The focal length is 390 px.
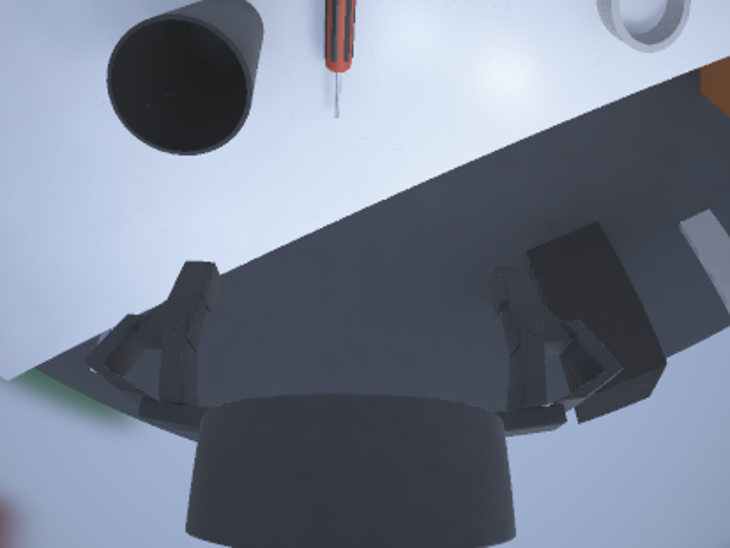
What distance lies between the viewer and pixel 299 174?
36.4 centimetres

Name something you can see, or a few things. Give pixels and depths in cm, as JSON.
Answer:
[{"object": "screwdriver", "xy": [340, 23], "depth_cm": 23.4}, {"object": "cup", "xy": [188, 75], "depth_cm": 24.1}]

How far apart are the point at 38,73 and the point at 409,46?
1.132ft

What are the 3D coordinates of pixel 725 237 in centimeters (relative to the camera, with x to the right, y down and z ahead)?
(199.8, -15.1, 149.9)

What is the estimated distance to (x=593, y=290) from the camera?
153.1 cm

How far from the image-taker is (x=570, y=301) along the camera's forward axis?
1.569 meters

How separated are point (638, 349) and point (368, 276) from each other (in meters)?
1.298

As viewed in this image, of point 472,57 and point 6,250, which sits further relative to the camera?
point 6,250

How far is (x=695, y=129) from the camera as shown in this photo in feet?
4.061

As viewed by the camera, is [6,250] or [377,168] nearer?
[377,168]

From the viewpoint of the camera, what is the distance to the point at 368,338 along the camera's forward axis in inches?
95.41

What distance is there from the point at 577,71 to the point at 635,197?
1720mm

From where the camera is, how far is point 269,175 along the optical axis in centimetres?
36.3

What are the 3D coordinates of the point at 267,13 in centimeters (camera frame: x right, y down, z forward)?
(-7.2, -19.4, 23.9)

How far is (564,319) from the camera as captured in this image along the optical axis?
1.543 metres

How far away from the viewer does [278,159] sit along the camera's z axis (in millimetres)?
349

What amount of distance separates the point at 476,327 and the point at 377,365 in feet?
2.520
